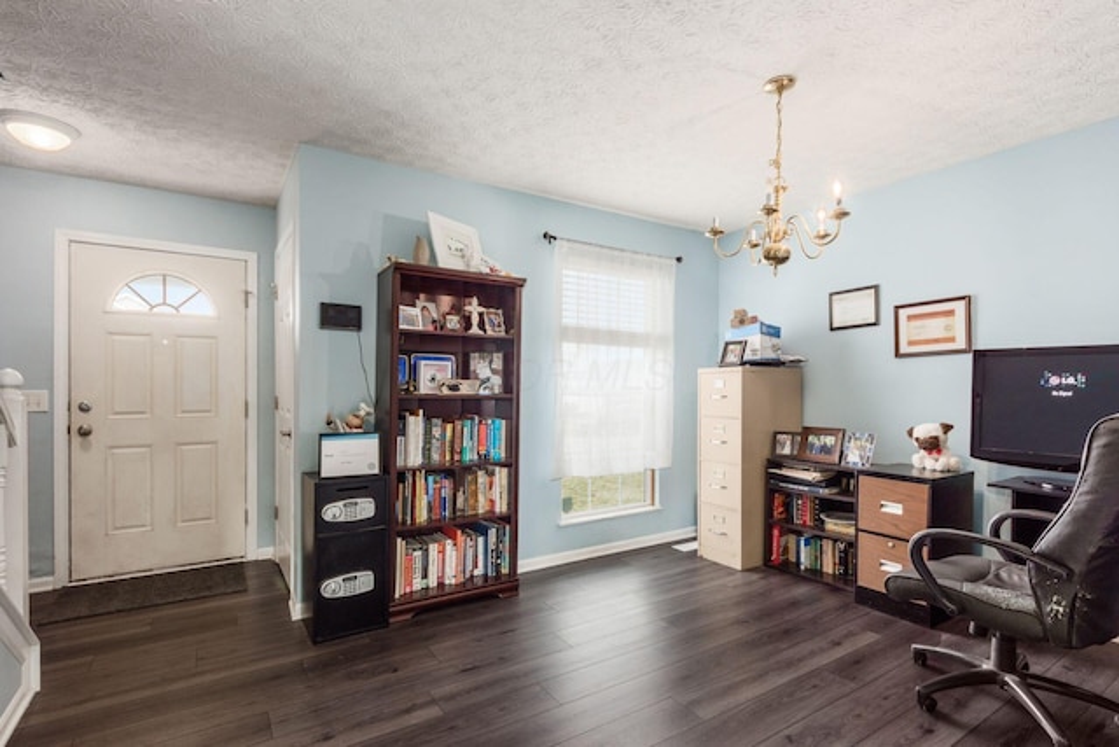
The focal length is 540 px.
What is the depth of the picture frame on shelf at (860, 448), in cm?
342.2
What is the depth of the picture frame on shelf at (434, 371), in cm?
309.0
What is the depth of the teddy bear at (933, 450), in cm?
303.7
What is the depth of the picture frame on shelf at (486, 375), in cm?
328.3
